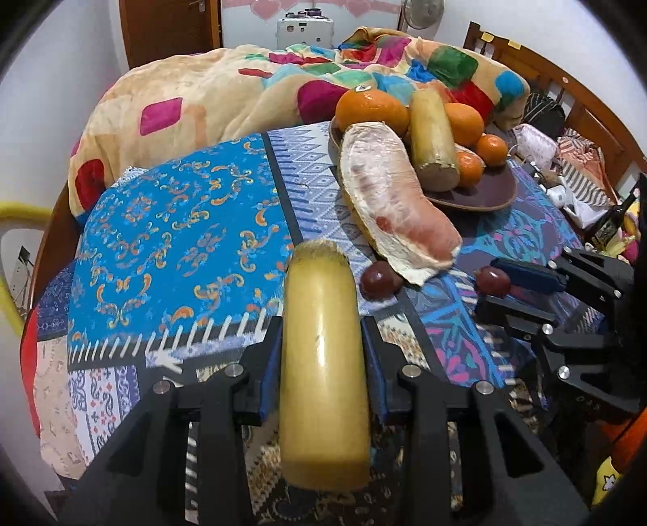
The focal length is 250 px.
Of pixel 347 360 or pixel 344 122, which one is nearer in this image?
pixel 347 360

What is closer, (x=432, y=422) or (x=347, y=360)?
(x=432, y=422)

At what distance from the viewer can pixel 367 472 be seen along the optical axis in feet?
0.216

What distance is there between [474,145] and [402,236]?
0.172m

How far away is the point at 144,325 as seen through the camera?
0.392 feet

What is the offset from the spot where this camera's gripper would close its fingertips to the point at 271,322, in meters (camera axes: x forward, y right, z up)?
(-0.021, -0.024, 0.007)

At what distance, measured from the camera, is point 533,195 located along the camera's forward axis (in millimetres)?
214

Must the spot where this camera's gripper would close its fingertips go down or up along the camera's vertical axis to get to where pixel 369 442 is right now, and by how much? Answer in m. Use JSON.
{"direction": "down", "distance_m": 0.035}

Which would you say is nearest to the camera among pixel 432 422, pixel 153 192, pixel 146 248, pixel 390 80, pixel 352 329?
pixel 432 422

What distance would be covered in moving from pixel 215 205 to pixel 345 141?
10.7 cm

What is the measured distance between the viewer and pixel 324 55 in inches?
28.03

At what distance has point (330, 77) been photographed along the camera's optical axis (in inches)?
17.79

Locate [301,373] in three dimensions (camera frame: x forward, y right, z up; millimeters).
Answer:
(87, -9, -42)

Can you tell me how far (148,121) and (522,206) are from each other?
1.967ft

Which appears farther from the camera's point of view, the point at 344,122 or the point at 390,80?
the point at 390,80

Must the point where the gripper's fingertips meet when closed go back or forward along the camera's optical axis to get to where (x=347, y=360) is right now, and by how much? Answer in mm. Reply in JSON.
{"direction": "back", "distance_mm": 40}

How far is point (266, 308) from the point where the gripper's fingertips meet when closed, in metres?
0.033

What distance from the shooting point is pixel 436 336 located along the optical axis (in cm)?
12.4

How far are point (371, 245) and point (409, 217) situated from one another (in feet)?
0.105

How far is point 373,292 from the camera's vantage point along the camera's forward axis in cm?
13.5

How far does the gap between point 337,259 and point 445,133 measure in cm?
14.2

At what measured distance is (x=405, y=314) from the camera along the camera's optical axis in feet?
0.433

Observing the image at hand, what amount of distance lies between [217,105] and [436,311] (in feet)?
1.510

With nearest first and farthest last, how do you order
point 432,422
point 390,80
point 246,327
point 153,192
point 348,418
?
point 432,422 < point 348,418 < point 246,327 < point 153,192 < point 390,80

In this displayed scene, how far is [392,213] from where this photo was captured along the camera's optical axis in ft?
0.462

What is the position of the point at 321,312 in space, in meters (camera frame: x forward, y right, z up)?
(0.101, -0.001, -0.021)

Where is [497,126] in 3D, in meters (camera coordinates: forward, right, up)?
(0.564, 0.558, 0.431)
